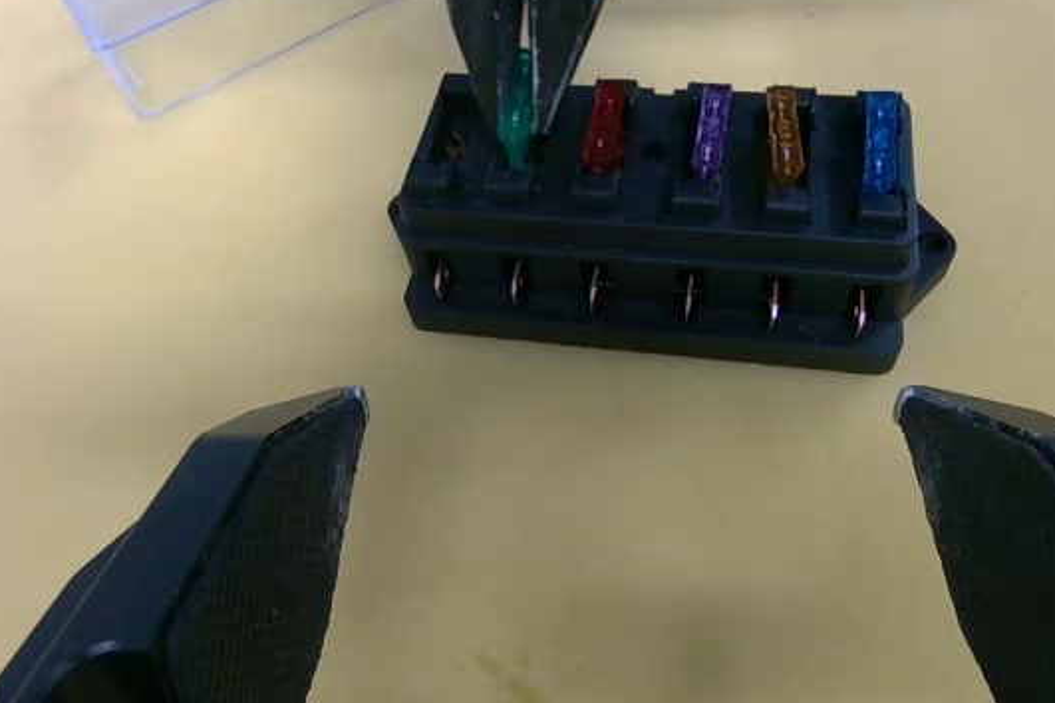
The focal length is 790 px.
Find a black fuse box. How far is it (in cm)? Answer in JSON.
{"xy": [646, 259], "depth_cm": 13.7}
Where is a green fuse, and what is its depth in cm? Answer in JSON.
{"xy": [517, 114], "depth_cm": 12.8}
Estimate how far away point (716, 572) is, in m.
0.128
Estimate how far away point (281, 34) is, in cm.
21.3
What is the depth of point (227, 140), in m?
0.193
